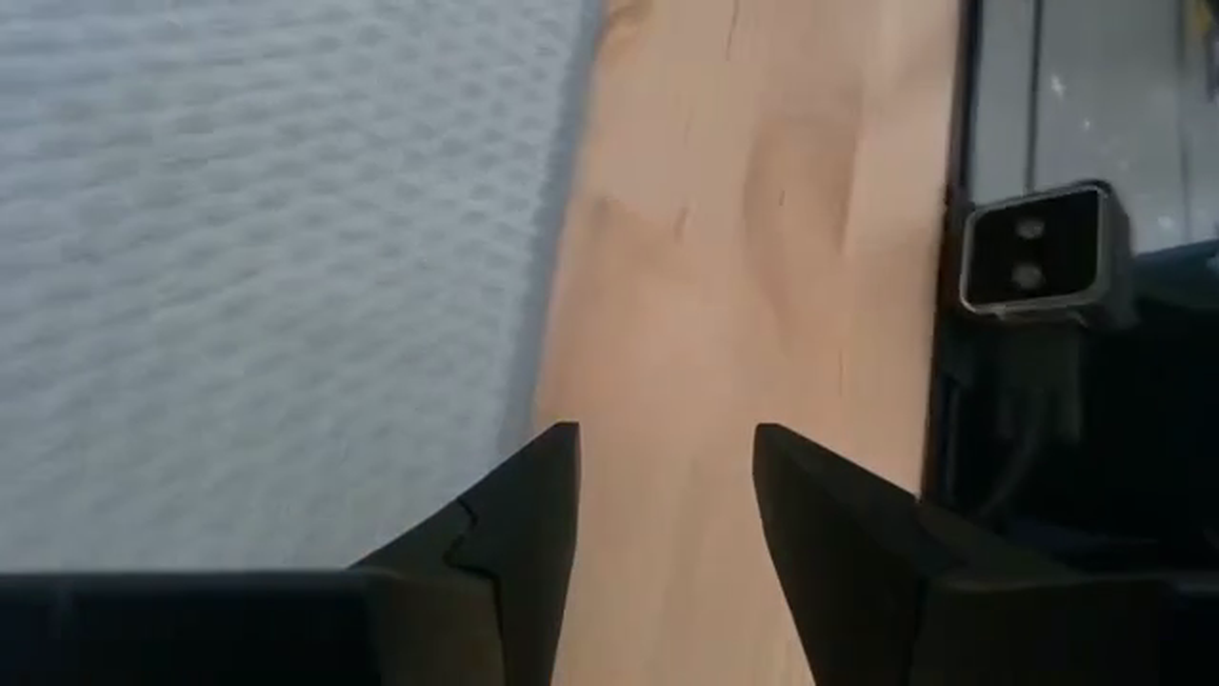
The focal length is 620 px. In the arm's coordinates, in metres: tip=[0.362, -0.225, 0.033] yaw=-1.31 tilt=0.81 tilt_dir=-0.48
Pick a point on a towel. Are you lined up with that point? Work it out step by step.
Towel: at (269, 250)
Where the gripper would land, going straight down: (569, 462)
Error right in the image: about -0.063 m
Error up in the image: about 0.035 m
Image right, in the arm's axes = (cos(yaw), sin(yaw)) = (cos(-1.31), sin(-1.31)) = (0.258, -0.966)
Image up, in the arm's axes = (-sin(yaw), cos(yaw)) = (0.966, 0.258)
Move = error right * image right + error up * image up = -0.063 * (0.258, -0.966) + 0.035 * (0.966, 0.258) = (0.018, 0.070) m
New position = tip + move = (0.362, -0.225) + (0.018, 0.070) = (0.380, -0.155) m
Length of the move = sqrt(0.018^2 + 0.070^2) = 0.072 m
Lined up (within 0.02 m)? 0.072 >= 0.02, so no
